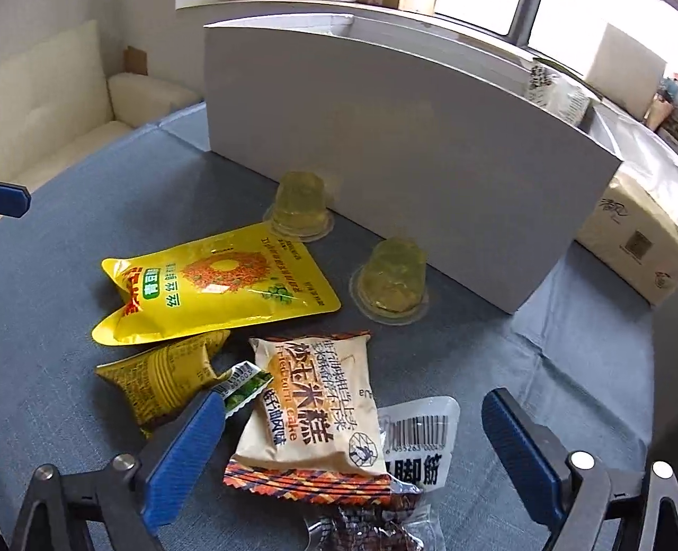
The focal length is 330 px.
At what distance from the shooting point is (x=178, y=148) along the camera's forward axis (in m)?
0.27

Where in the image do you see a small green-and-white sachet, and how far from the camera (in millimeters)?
(240,388), 112 millimeters

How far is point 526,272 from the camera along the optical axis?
16.1 centimetres

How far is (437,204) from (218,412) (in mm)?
150

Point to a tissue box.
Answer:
(638, 247)

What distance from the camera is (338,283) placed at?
18.6 centimetres

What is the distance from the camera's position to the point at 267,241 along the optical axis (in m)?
0.20

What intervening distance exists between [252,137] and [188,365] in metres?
0.18

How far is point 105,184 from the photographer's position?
0.762 feet

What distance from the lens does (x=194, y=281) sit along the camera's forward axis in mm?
152

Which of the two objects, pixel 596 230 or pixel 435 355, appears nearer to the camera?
pixel 435 355

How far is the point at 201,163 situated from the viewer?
25.6cm

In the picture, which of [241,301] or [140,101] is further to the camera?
[140,101]

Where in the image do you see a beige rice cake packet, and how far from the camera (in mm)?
(312,406), 113 mm

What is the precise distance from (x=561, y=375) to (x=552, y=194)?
11.0 cm

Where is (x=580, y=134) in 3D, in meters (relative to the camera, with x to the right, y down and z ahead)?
(0.103, -0.064, 0.103)

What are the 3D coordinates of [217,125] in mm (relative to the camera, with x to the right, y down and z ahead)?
(-103, -129, 244)

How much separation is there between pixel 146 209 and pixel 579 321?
1.086ft

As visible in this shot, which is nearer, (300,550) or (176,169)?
(300,550)

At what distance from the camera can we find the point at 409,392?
0.485 feet
